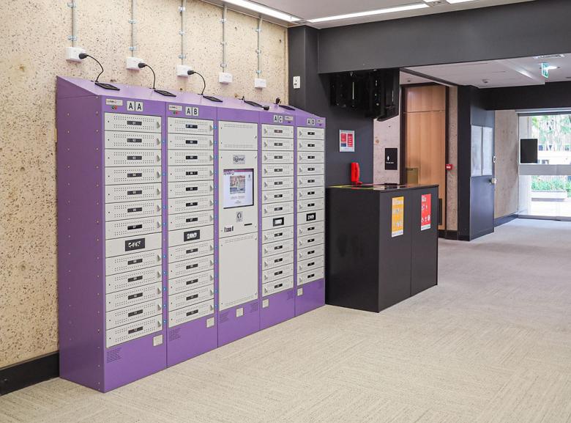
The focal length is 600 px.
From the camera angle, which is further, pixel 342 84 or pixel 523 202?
pixel 523 202

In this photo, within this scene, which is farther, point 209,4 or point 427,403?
point 209,4

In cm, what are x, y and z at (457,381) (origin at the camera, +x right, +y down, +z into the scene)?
(108, 107, 378)

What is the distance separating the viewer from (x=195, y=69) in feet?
15.8

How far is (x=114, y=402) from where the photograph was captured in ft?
11.4

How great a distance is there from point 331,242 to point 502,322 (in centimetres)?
166

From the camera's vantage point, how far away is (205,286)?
4.28 m

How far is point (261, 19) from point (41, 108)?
8.03 ft

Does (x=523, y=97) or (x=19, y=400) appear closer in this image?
(x=19, y=400)

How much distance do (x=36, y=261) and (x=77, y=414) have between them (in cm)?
100

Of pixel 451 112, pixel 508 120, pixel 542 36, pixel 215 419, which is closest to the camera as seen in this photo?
pixel 215 419

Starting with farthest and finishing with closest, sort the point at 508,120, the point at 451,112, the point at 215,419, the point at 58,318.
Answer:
the point at 508,120 → the point at 451,112 → the point at 58,318 → the point at 215,419

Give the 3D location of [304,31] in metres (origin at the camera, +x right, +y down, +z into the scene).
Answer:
(0.18, -1.72, 5.73)

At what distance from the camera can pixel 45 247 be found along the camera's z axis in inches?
148

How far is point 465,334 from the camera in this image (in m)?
4.77

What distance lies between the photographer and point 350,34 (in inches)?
226

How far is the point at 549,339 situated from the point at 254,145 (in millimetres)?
2744

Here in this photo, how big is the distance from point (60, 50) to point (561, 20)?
3.80 metres

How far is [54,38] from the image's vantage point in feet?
12.3

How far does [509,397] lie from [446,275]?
3.67 metres

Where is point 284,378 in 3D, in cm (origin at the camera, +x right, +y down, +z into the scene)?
(-1, 106, 383)

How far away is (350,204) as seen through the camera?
5.57 meters

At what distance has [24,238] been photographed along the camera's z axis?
3.65 meters
